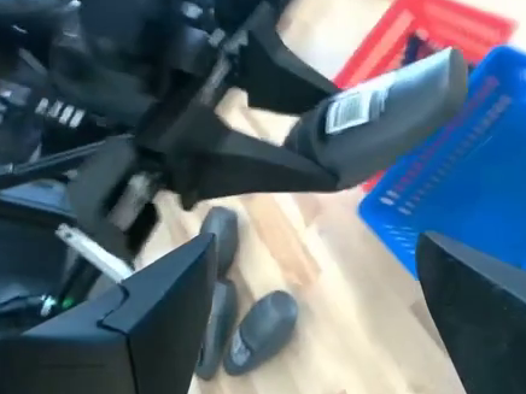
> can u tell if the red basket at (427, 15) is left or right of gripper
Options: left | right
right
> Which way in the onboard image, up or down, gets the tool pointing at the red basket?
Options: up | down
up
> Let me know the depth of the red basket.
Options: 657 mm | 335 mm | 469 mm
335 mm
